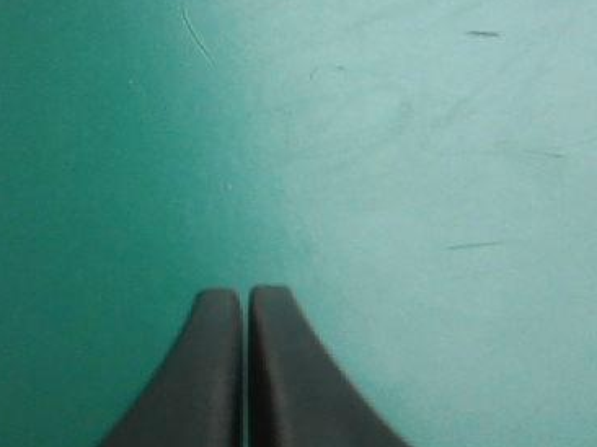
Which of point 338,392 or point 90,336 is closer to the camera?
point 338,392

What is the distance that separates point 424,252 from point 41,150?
105mm

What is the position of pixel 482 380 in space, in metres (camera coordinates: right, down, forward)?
(0.044, 0.038, 0.207)

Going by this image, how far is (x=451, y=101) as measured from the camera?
0.218 metres

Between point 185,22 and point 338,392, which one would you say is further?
point 185,22

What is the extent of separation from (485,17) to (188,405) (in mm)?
167

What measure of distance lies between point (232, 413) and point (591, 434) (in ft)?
0.466

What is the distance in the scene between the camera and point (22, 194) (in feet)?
0.690

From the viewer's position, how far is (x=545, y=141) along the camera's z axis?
0.217m

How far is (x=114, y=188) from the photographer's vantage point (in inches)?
8.32

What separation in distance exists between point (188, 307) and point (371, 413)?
126mm

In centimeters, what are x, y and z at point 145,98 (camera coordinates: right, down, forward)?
(-4.2, -3.4, 21.5)

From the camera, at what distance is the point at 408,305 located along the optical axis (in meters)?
0.209

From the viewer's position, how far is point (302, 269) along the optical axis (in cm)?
21.0

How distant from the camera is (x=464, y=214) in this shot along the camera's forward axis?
213mm

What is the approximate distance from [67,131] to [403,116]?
0.298ft

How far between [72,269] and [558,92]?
13.6cm

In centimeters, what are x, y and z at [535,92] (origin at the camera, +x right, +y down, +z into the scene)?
(6.3, -3.5, 21.9)

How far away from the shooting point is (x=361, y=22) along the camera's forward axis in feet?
0.723

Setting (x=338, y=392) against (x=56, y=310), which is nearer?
(x=338, y=392)

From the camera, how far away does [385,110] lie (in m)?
0.217
